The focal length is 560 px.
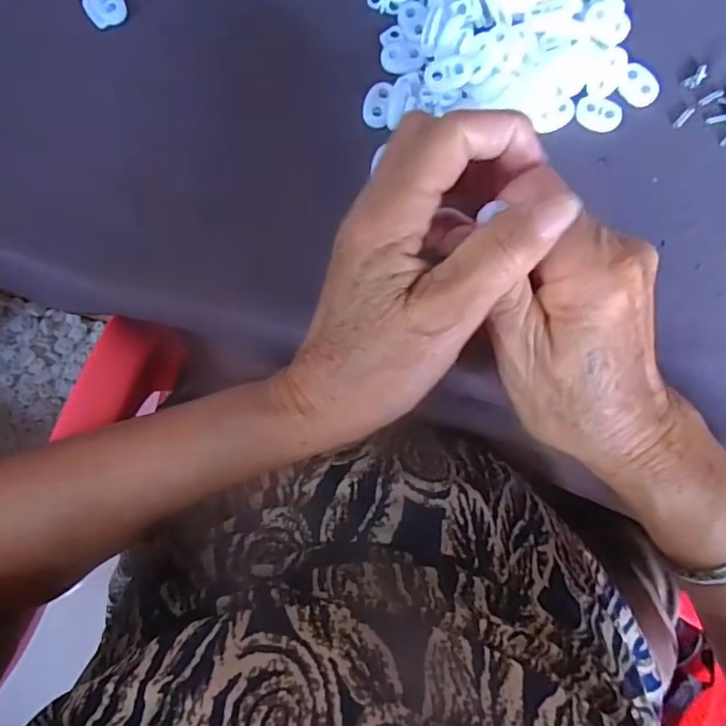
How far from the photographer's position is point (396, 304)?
20.1 cm

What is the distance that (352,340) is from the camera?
20.4cm

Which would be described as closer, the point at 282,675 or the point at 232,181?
the point at 282,675

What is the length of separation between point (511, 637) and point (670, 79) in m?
0.290

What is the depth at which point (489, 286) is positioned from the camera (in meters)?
0.200

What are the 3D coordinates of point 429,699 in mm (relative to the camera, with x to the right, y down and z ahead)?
(23, 119, 191)

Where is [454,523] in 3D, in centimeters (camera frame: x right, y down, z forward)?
(4.4, 8.0, 27.4)

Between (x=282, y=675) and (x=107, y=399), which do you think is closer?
(x=282, y=675)

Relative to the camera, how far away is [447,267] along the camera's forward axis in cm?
20.6

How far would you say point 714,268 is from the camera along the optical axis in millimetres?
311

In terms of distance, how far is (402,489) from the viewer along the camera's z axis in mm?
284

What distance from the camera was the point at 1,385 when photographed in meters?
0.684

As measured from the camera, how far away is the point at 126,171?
34.9cm

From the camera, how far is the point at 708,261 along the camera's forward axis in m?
0.310

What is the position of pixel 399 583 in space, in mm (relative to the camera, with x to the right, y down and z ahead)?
(15, 97, 240)

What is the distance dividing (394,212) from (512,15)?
16.5 centimetres

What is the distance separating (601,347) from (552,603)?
0.129 meters

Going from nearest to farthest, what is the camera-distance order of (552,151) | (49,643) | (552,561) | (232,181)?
(552,561) < (552,151) < (232,181) < (49,643)

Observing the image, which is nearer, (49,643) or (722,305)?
(722,305)

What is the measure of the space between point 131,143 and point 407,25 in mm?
174

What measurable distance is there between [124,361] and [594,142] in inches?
11.02

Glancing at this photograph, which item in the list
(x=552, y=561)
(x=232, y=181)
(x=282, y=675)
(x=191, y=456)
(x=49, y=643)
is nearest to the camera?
(x=282, y=675)

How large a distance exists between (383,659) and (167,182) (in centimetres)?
31.3
